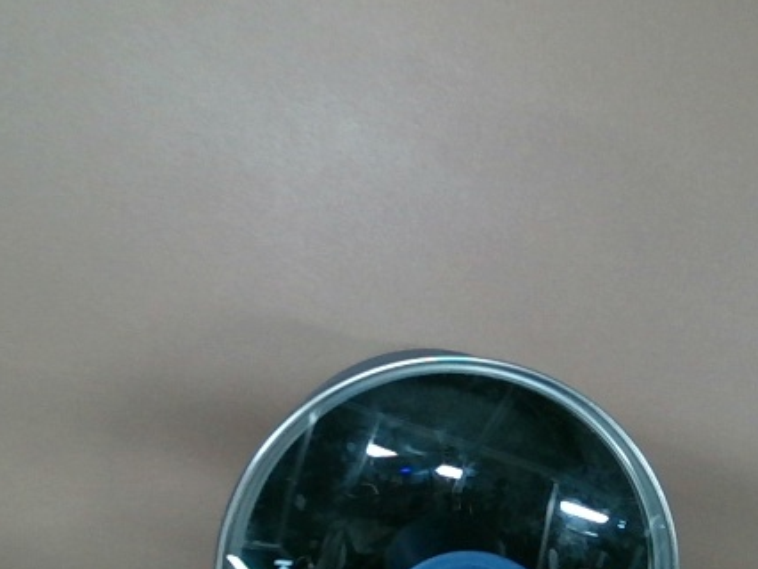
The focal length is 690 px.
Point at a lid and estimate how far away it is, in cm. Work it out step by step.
Location: (422, 457)
Edges: (219, 558), (675, 558)
Size in pixels = 675 - 219 = 456 px
Physical size ≈ 17.7 cm
Distance = focal length * physical size / size in pixels = 690 * 17.7 / 456 = 26.8 cm
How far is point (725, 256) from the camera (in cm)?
33.2
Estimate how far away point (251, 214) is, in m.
0.326
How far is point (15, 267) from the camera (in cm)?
32.7
